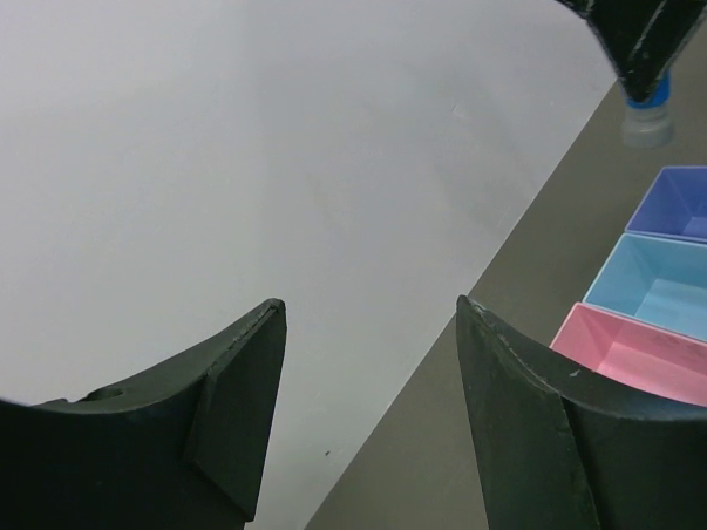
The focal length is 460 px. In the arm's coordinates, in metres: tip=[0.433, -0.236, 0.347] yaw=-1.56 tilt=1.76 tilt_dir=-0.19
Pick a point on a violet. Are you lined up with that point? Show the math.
Violet: at (688, 202)
Going straight down, the gripper lands: below the picture
Error right in the picture ≈ 0.133 m
Error up in the picture ≈ 0.260 m
Picture right, in the arm's axes = (cos(yaw), sin(yaw)) = (cos(-1.56), sin(-1.56)) = (0.011, -1.000)
Picture up, in the arm's axes = (-sin(yaw), cos(yaw)) = (1.000, 0.011)
Move = error right · picture right + error up · picture up = 0.133 · (0.011, -1.000) + 0.260 · (1.000, 0.011) = (0.261, -0.130) m
New position = tip + move = (0.433, -0.236) + (0.261, -0.130) = (0.694, -0.366) m
Length of the move = √(0.261² + (-0.130)²) = 0.292 m
Lined up (within 0.02 m)? 0.292 ≥ 0.02, so no
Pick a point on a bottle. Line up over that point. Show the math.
Bottle: at (650, 110)
Going straight down, the gripper lands: below the picture
Error right in the picture ≈ 0.137 m
Error up in the picture ≈ 0.210 m
Picture right, in the arm's axes = (cos(yaw), sin(yaw)) = (cos(-1.56), sin(-1.56)) = (0.011, -1.000)
Picture up, in the arm's axes = (-sin(yaw), cos(yaw)) = (1.000, 0.011)
Move = error right · picture right + error up · picture up = 0.137 · (0.011, -1.000) + 0.210 · (1.000, 0.011) = (0.212, -0.135) m
New position = tip + move = (0.433, -0.236) + (0.212, -0.135) = (0.645, -0.371) m
Length of the move = √(0.212² + (-0.135)²) = 0.251 m
Lined up before the move (within 0.02 m)? 0.251 ≥ 0.02, so no
